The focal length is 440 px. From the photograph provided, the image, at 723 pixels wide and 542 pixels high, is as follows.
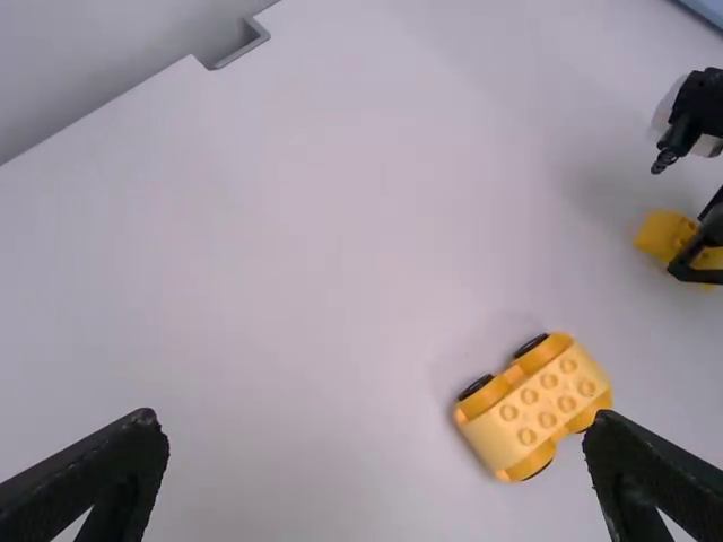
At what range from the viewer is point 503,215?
342 millimetres

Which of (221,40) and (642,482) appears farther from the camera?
(221,40)

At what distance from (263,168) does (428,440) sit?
23.5 cm

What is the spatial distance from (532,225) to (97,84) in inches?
14.85

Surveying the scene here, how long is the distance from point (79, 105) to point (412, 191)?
29.1 cm

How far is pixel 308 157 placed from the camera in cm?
35.2

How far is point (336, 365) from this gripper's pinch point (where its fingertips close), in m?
0.21

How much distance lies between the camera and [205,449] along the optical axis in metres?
0.28

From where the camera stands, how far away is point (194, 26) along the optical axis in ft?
1.28

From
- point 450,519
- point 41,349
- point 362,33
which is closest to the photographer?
point 450,519

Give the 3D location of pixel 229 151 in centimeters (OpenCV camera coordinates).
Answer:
(-11.3, -9.8, 35.1)

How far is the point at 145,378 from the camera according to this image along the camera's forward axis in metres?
0.29

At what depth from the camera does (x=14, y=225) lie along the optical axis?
0.32 metres

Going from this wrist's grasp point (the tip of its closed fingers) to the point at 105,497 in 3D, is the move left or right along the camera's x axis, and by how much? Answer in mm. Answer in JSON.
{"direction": "left", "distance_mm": 48}

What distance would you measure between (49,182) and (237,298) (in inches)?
7.04

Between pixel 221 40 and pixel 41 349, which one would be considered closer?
pixel 41 349

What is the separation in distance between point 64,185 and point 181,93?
118 millimetres

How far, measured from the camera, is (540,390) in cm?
25.9

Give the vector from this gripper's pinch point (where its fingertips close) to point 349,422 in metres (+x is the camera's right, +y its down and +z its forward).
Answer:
(-0.014, 0.061, 0.191)

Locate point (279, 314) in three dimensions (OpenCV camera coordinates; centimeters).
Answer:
(-6.4, 2.7, 30.8)

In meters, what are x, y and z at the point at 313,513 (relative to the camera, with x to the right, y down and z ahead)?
(-0.035, 0.145, 0.267)

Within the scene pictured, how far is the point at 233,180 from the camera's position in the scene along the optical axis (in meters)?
0.34

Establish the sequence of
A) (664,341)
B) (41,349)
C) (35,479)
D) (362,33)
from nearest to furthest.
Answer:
(35,479), (41,349), (664,341), (362,33)

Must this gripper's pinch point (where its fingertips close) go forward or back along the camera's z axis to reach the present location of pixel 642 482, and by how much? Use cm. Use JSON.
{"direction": "back", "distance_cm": 1.9}

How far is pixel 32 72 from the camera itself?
1.083ft

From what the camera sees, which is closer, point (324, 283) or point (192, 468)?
point (192, 468)
